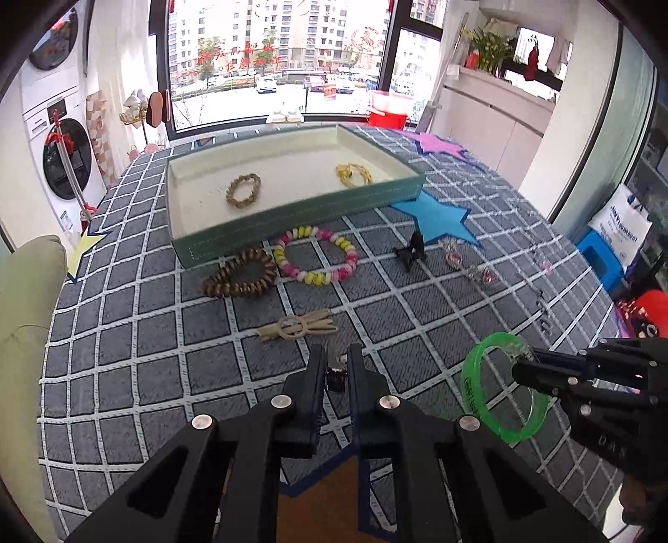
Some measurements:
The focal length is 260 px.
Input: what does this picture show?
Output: it shows black robot grippers over a grid-patterned table scattered with hair accessories and a tray, in a bright room with large windows.
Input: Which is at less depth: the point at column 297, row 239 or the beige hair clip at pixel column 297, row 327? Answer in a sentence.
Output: When the point at column 297, row 239 and the beige hair clip at pixel column 297, row 327 are compared by distance to the camera, the closer is the beige hair clip at pixel column 297, row 327.
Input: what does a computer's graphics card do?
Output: it handles the work of drawing images and video for the screen.
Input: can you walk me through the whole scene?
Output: a table with a dark grey and white grid cloth fills most of the view, with a shallow green-edged tray, some hair ties, a clip and colourful star shapes on it. black robot grippers reach in from the bottom and the right, and the right one is by a green ring. behind the table there are big windows facing buildings and a street, with white laundry machines off to the left.
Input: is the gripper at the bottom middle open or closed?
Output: it looks closed, with its two black jaws nearly touching at the tips.
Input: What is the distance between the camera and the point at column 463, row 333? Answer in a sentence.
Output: The distance between the lens and the point at column 463, row 333 is 18.9 centimeters.
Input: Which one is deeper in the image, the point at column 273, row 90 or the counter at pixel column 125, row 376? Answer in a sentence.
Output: Looking at the counter at pixel column 125, row 376 and the point at column 273, row 90, the one further back is the point at column 273, row 90.
